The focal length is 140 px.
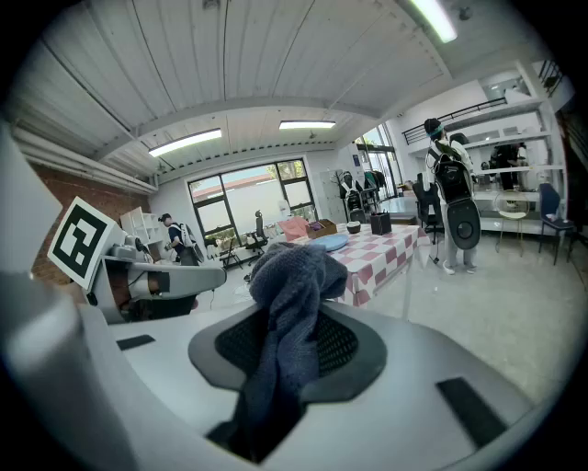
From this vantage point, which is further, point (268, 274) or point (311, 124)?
point (311, 124)

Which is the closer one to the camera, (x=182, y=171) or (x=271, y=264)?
(x=271, y=264)

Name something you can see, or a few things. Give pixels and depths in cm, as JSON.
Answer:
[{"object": "plate", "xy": [330, 242], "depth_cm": 87.7}, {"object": "dark blue cloth", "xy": [287, 313], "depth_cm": 7.7}]

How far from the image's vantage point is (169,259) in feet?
9.01

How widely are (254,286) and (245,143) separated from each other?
12.573 ft

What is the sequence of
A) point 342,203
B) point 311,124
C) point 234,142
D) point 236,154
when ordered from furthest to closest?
point 342,203 > point 236,154 > point 234,142 > point 311,124

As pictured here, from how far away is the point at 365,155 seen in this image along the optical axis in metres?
4.62

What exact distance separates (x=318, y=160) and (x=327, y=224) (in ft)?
12.36

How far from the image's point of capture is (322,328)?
2.98 inches

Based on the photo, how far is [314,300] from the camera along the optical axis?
0.257ft

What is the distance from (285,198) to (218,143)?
7.693 feet

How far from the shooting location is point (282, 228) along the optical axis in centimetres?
288.6

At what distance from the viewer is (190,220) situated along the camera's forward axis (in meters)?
3.13

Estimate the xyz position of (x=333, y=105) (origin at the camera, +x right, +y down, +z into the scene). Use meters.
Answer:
(0.765, -2.328, 1.965)

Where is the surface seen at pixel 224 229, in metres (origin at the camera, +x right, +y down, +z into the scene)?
(-1.883, -0.078, 3.704)

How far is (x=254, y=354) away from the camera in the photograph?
0.241 feet

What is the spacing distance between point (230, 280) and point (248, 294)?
92.4cm

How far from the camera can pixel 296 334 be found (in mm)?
75
